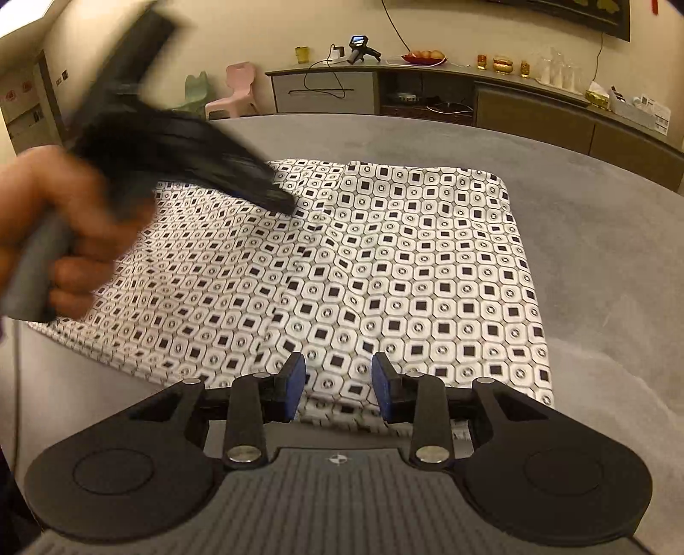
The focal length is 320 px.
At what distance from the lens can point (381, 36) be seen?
1318mm

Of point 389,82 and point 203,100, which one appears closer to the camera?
point 389,82

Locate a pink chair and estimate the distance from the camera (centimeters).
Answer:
(233, 96), 180.9 centimeters

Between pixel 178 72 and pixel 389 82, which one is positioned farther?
pixel 178 72

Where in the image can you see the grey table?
[599,256]

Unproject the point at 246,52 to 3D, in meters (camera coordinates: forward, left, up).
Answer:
(1.603, 0.647, 1.565)

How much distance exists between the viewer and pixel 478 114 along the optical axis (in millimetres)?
1179

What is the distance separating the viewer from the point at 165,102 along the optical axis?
2.07m

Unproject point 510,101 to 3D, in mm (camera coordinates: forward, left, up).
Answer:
(1070, -719, 813)

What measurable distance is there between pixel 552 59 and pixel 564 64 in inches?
2.89

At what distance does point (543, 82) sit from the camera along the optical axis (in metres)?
1.13

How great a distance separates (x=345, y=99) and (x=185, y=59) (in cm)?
151.4

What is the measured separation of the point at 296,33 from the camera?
1436 millimetres

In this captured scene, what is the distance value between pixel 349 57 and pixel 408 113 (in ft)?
1.44

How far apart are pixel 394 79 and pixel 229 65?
1.21 metres

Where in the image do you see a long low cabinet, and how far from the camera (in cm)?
(513,107), 108.0 cm

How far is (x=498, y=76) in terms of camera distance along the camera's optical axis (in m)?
1.17

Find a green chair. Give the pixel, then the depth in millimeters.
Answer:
(195, 96), 1894 millimeters

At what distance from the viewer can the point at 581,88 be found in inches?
41.26

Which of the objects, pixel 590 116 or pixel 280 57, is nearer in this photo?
pixel 590 116

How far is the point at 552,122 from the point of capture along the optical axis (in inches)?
40.99
